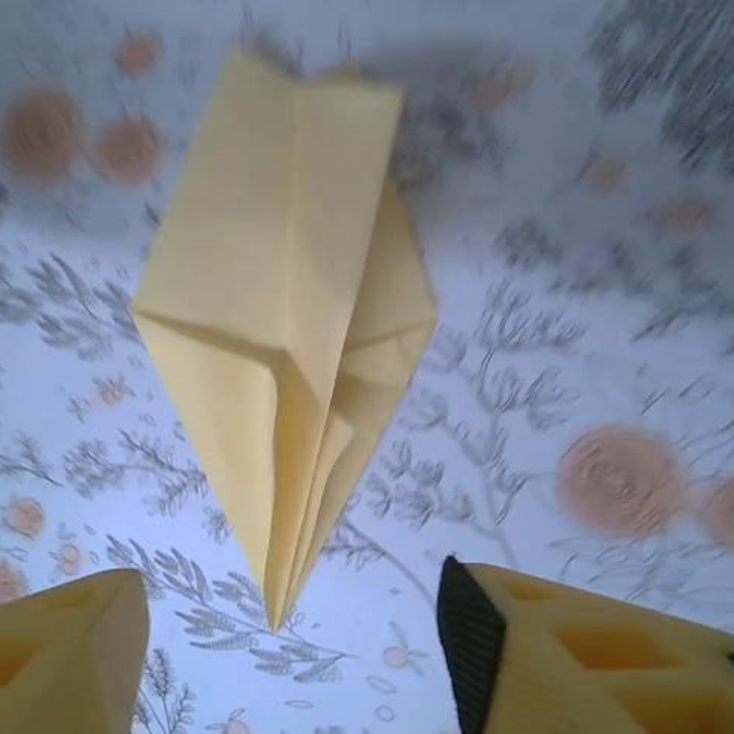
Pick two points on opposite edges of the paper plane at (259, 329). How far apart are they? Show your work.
Actual span ≈ 10.3 cm
Edges: (139, 282), (406, 386)
Span in pixels = √((406 − 139)² + (386 − 282)²) = 287 px
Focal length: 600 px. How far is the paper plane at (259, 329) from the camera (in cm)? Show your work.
Distance from the camera = focal length × actual span / span in pixels = 600 × 10.3 / 287 = 21.5 cm
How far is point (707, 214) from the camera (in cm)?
19.3
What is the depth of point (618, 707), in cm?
5.5
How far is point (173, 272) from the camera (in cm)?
21.1
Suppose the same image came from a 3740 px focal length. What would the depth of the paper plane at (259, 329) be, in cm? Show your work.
Distance from the camera = focal length × actual span / span in pixels = 3740 × 10.3 / 287 = 134.2 cm
